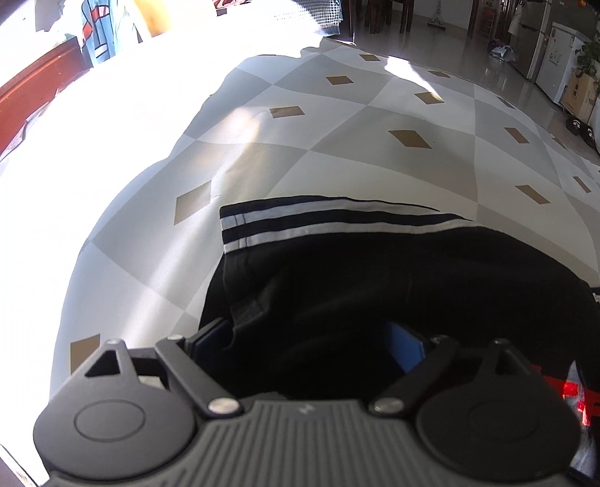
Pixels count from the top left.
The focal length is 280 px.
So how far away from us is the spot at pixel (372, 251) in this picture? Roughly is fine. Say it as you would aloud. one hundred sixty-four millimetres
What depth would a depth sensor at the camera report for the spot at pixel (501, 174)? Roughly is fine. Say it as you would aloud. two hundred seventy-one millimetres
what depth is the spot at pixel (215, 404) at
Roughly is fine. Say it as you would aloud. sixty-two millimetres
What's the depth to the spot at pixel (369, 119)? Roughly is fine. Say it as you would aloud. three hundred thirty-two millimetres
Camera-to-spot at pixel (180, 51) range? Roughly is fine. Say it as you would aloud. three hundred eighty millimetres
